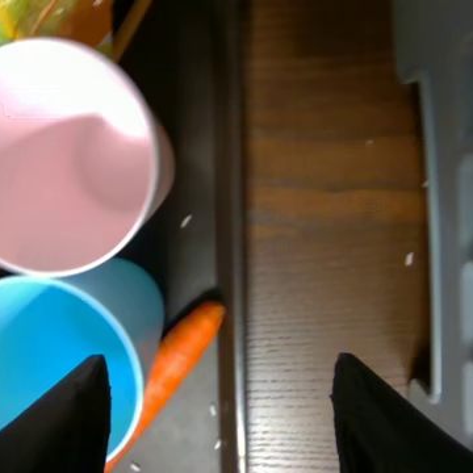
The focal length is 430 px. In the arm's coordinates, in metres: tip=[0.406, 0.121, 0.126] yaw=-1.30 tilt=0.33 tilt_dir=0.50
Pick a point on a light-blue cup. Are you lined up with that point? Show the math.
Light-blue cup: pixel (38, 368)
Going straight down, the gripper lands at: (244, 274)
Offset right in the image ≈ -0.091 m
Offset up in the image ≈ -0.036 m
Image right, in the arm's axes = (cos(yaw), sin(yaw)) = (cos(-1.30), sin(-1.30)) = (0.267, -0.964)
Image up, in the arm's axes = (-sin(yaw), cos(yaw)) = (0.964, 0.267)
Move = offset right × image right + offset up × image up = -0.091 × (0.267, -0.964) + (-0.036) × (0.964, 0.267) = (-0.059, 0.078) m
Goal = tip + move = (0.406, 0.121) + (-0.059, 0.078) = (0.347, 0.199) m
Length of the move = √((-0.059)² + 0.078²) = 0.098 m
Lined up (within 0.02 m)? 0.098 ≥ 0.02, so no
